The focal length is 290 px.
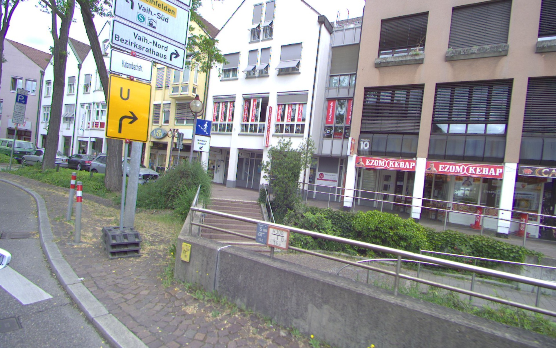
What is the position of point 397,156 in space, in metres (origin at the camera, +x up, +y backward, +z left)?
(1.19, -14.06, -5.83)

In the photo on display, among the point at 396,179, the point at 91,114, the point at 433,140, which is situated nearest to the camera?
the point at 433,140

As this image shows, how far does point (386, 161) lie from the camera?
558 inches

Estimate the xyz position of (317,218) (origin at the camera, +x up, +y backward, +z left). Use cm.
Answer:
(-154, -1239, -167)

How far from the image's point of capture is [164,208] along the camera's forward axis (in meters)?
7.91

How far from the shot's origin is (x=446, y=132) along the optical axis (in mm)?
14054

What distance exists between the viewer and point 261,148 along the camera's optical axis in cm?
2117

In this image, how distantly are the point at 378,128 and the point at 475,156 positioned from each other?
14.3 ft

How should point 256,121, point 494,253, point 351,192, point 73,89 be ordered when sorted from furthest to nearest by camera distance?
point 73,89
point 256,121
point 351,192
point 494,253

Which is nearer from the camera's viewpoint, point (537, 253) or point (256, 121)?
point (537, 253)

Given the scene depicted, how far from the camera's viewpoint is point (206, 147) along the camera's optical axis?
13.7 metres

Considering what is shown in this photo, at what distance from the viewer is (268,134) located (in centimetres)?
2046

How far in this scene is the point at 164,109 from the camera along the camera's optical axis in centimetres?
2672

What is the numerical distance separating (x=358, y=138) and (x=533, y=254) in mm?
8354

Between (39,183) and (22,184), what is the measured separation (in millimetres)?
868

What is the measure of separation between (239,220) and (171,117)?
54.2 ft

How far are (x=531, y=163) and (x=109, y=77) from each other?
47.9 ft

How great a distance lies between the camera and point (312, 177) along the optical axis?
22117 mm

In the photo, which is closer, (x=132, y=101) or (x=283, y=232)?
(x=132, y=101)

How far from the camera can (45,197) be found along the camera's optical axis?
852 cm

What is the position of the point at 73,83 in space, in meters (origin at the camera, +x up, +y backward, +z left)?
(11.80, -35.57, 25.55)

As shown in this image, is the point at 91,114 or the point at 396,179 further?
the point at 91,114

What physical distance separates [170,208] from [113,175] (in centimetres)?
439
